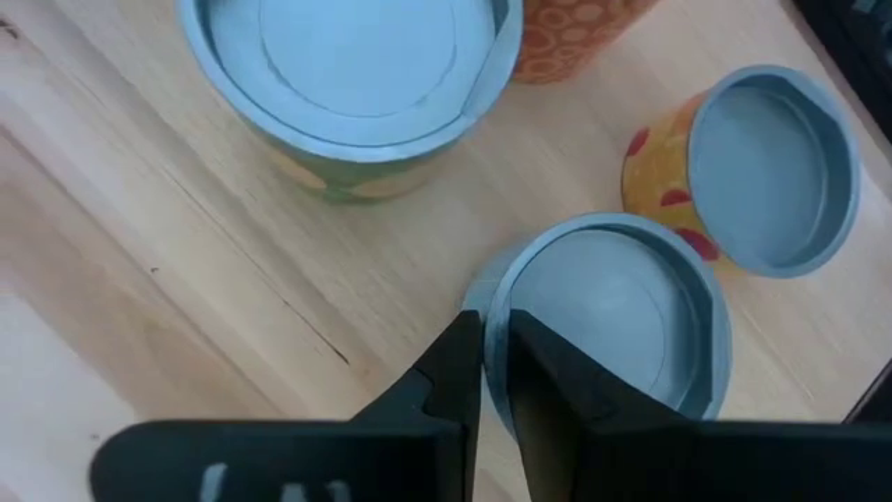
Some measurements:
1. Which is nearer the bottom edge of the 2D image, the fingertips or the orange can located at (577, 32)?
the fingertips
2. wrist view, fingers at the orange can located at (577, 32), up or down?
up
